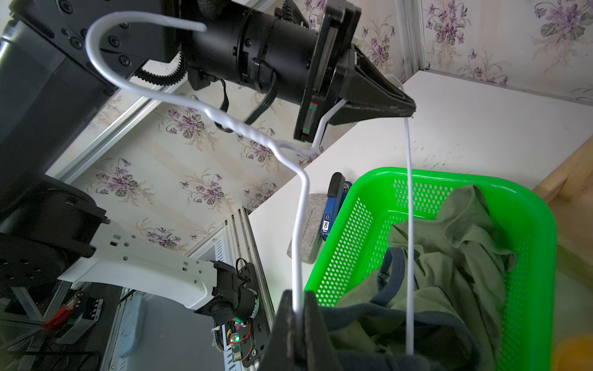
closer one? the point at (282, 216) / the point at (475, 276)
the point at (475, 276)
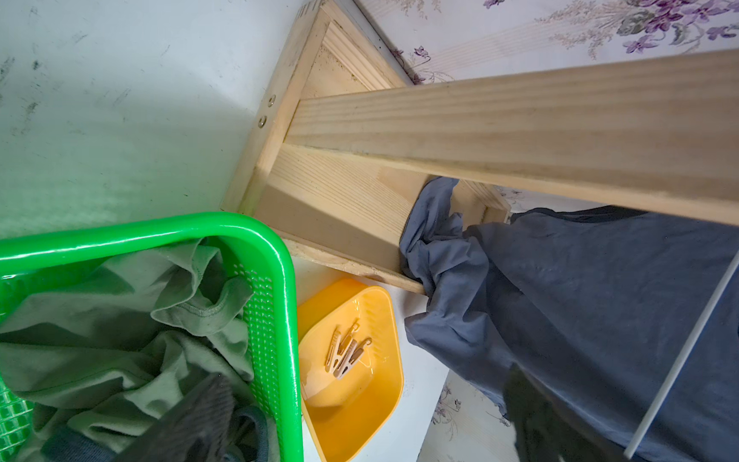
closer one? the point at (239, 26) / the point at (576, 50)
the point at (239, 26)
